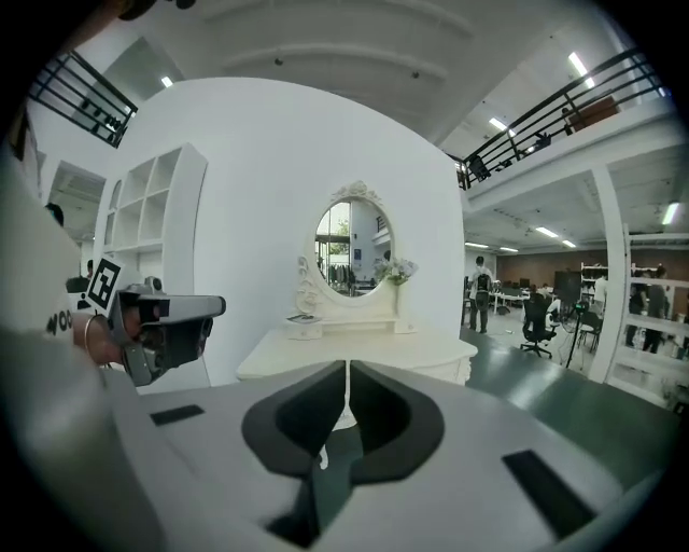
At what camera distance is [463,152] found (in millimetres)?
3306

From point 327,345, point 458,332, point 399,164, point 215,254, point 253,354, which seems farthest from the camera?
point 458,332

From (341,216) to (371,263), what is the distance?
33.0 centimetres

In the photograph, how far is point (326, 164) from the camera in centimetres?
85.9

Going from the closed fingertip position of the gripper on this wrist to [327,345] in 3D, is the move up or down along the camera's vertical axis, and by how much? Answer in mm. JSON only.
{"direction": "down", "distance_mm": 259}

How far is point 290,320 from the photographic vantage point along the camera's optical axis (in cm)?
75.5

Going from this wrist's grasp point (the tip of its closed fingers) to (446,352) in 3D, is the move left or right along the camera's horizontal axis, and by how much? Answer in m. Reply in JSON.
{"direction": "right", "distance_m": 0.448}

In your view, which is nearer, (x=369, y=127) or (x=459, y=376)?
(x=459, y=376)

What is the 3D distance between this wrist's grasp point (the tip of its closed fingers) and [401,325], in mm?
811

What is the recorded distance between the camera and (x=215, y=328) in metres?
0.820

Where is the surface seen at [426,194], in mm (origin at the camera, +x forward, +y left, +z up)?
(975, -546, 570)

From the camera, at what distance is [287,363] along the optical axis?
544mm

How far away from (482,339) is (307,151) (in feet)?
12.759

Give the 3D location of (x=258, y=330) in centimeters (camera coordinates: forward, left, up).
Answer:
(86.4, 51.9, -30.9)

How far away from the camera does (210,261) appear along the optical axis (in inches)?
32.10

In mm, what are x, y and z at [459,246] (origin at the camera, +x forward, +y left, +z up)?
(1035, -816, 230)

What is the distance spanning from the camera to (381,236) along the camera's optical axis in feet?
3.126

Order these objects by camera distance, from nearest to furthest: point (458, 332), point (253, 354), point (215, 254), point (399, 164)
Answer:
1. point (253, 354)
2. point (215, 254)
3. point (399, 164)
4. point (458, 332)

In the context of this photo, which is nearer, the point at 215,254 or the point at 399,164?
the point at 215,254

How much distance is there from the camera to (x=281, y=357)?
584 mm

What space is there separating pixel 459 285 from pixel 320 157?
1.269 metres

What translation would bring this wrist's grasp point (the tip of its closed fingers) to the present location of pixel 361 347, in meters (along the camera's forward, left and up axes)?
(0.591, -0.071, -0.262)

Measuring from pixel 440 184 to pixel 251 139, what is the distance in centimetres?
135.2

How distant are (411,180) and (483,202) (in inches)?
102.53

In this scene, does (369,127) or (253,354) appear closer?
(253,354)

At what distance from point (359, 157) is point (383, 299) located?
89.5 cm

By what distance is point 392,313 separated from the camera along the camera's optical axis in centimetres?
92.8
